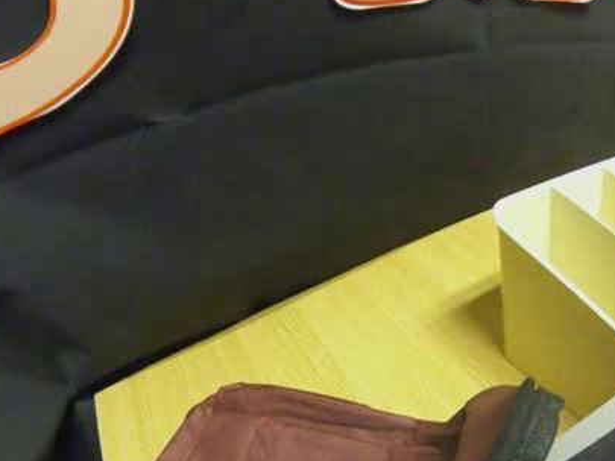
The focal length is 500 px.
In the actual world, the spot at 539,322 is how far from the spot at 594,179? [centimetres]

It comes to 19.5 centimetres.

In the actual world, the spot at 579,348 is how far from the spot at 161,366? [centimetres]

It comes to 51.4 centimetres.

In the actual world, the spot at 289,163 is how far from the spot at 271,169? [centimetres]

It comes to 2.1 centimetres.

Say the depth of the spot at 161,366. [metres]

I'd say 0.616 metres.

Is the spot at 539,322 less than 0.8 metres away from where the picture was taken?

Yes.

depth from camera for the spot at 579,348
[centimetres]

Depth: 34.5 centimetres.

